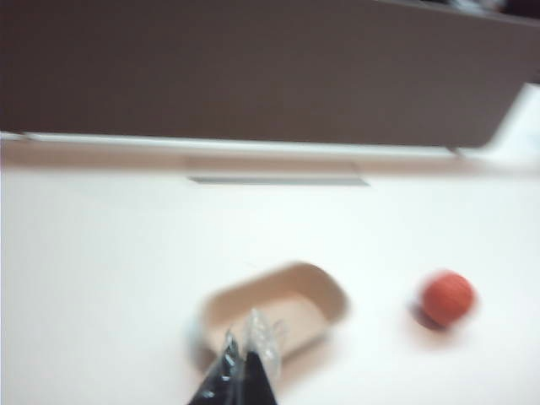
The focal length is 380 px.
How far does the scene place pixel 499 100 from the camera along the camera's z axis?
91.0 cm

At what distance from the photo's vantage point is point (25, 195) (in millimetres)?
636

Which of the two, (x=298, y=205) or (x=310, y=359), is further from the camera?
(x=298, y=205)

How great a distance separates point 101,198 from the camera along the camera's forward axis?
658 mm

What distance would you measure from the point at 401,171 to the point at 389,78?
22.2 cm

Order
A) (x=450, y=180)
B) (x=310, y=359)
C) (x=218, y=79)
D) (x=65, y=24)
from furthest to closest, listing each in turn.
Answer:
(x=450, y=180) > (x=218, y=79) > (x=65, y=24) > (x=310, y=359)

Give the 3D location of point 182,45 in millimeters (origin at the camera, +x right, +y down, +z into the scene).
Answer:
(-170, -284, 692)

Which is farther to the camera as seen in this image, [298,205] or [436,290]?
[298,205]

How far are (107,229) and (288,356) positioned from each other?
0.342 meters

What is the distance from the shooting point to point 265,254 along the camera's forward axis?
1.999 ft

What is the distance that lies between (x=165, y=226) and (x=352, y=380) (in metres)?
0.364

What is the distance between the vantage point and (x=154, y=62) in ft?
2.304

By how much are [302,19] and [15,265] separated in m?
0.606

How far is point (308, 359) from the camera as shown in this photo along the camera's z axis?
1.539ft

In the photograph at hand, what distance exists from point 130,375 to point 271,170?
0.503 m

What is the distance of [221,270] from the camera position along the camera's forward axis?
56.7 centimetres

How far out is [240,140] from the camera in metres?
0.846

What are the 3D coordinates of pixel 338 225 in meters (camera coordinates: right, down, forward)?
(0.113, 0.041, 0.702)

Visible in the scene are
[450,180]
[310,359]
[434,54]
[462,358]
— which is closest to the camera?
[310,359]

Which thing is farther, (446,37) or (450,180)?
(450,180)

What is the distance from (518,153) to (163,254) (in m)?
1.056

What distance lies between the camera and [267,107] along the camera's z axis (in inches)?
31.65

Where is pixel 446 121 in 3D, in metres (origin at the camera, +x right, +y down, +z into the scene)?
(0.405, -0.197, 0.920)
